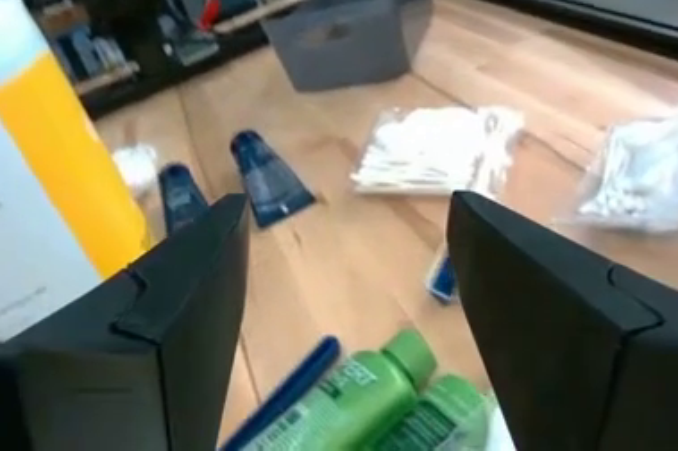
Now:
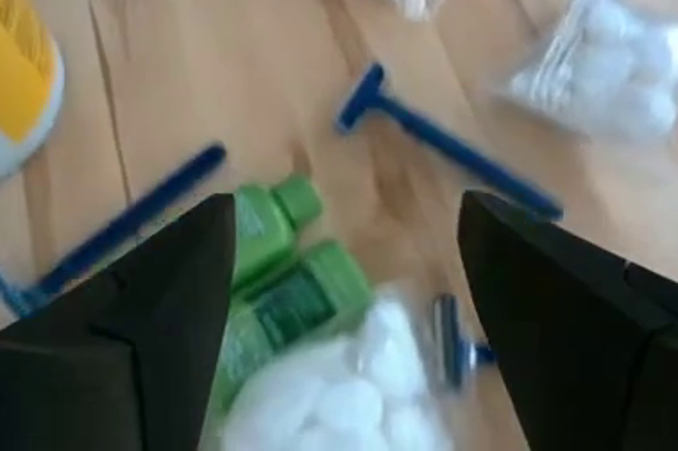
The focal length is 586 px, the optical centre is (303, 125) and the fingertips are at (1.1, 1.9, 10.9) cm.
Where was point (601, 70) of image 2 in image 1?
[652, 163]
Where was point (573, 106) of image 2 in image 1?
[648, 206]
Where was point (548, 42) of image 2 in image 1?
[602, 171]
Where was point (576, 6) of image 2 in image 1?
[616, 139]
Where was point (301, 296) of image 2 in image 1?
[424, 425]
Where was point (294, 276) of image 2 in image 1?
[415, 411]
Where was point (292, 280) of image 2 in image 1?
[413, 414]
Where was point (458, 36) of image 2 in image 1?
[526, 200]
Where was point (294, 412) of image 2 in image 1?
out of view
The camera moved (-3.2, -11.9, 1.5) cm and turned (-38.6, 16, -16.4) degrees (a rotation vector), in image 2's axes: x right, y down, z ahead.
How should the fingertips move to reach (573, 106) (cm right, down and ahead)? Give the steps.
Match in image 1: (648, 206)
Lens distortion: small
Without the rotation = (648, 206) rotated by (38.6, -16, 16.4) degrees = (495, -127)
Parallax in y = -127 - 106 = -233 px
Pixels from centre = -127 - 125 = -252 px
Depth = (focal length * move down - pixels from centre * move ahead) / parallax = (586 * (-11.9) - (-252) * 1.5) / (-233) = (-6973.4 - (-378)) / (-233) = -6595.4 / (-233) = 28.3 cm
Right of the camera = (x - centre x) * depth / focal length = (573 - 303) * 28.3 / 586 = 13.0 cm
Down from the camera = (y - centre y) * depth / focal length = (106 - 125) * 28.3 / 586 = -0.9 cm
From the fingertips = (right, down, depth) - fingertips = (13.0, -0.9, 28.3) - (1.1, 1.9, 10.9) = (11.9, -2.8, 17.4) cm
Between the fingers? no
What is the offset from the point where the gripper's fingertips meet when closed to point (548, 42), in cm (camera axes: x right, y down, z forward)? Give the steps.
Match in image 1: (602, 171)
Lens distortion: small
Without the rotation = (602, 171) rotated by (38.6, -16, 16.4) degrees = (475, -178)
Parallax in y = -178 - 42 = -220 px
Pixels from centre = -178 - 125 = -303 px
Depth = (focal length * move down - pixels from centre * move ahead) / parallax = (586 * (-11.9) - (-303) * 1.5) / (-220) = (-6973.4 - (-454.5)) / (-220) = -6518.9 / (-220) = 29.6 cm
Right of the camera = (x - centre x) * depth / focal length = (548 - 303) * 29.6 / 586 = 12.4 cm
Down from the camera = (y - centre y) * depth / focal length = (42 - 125) * 29.6 / 586 = -4.2 cm
From the fingertips = (right, down, depth) - fingertips = (12.4, -4.2, 29.6) - (1.1, 1.9, 10.9) = (11.3, -6.1, 18.7) cm
Between the fingers? no
